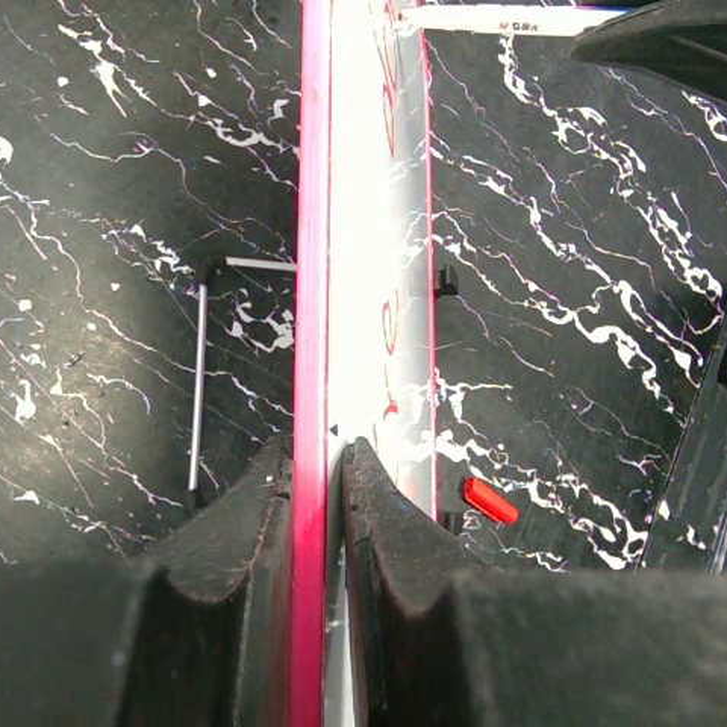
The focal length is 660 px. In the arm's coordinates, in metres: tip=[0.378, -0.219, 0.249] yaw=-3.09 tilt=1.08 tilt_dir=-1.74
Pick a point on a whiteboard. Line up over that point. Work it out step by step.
Whiteboard: pixel (312, 227)
Going straight down, the gripper lands at: (162, 462)
Gap right in the picture ≈ -0.012 m, after correcting for the viewing angle (in raw pixels, the point is right of the landing spot)
Gap up in the picture ≈ 0.043 m
Picture right, in the arm's axes = (cos(yaw), sin(yaw)) = (cos(-3.09), sin(-3.09)) = (-0.999, -0.052)
Picture up, in the arm's axes = (-sin(yaw), cos(yaw)) = (0.052, -0.999)
Move = gap right · picture right + gap up · picture up = -0.012 · (-0.999, -0.052) + 0.043 · (0.052, -0.999) = (0.014, -0.042) m
New position = tip + move = (0.378, -0.219) + (0.014, -0.042) = (0.392, -0.261) m
Distance to move = √(0.014² + (-0.042)²) = 0.044 m
Lined up already (within 0.02 m)? 0.044 ≥ 0.02, so no
